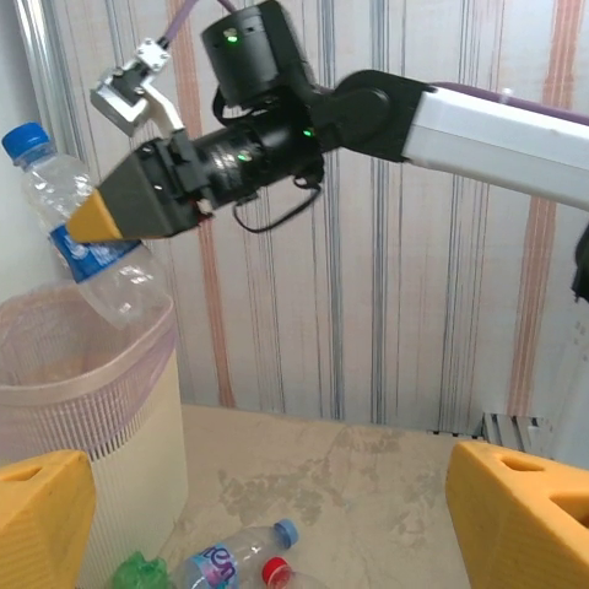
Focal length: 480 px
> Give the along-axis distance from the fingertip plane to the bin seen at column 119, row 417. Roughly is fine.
Still 31 centimeters.
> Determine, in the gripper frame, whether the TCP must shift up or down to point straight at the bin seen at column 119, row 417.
You'd move down.
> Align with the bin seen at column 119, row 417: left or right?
Left!
